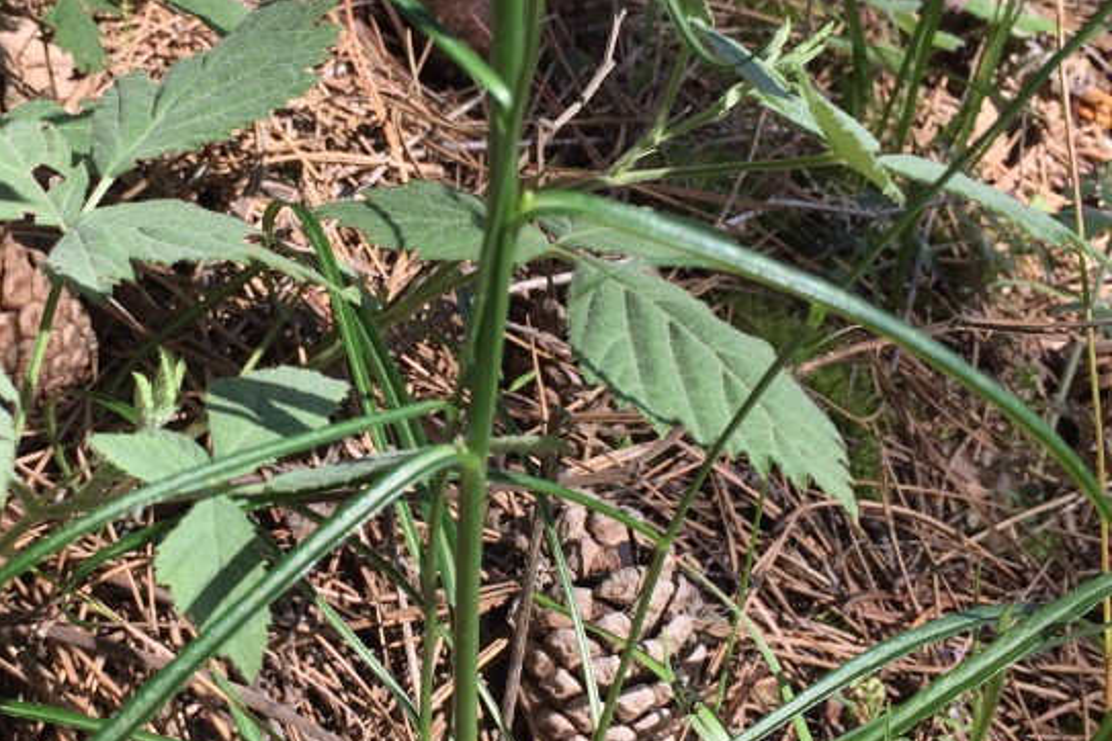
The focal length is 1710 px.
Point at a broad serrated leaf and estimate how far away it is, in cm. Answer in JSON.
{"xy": [699, 373], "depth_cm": 36.3}
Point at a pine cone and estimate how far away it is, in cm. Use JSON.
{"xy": [605, 645], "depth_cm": 44.8}
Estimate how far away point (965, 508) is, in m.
0.52
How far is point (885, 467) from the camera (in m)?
0.51
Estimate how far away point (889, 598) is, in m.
0.49
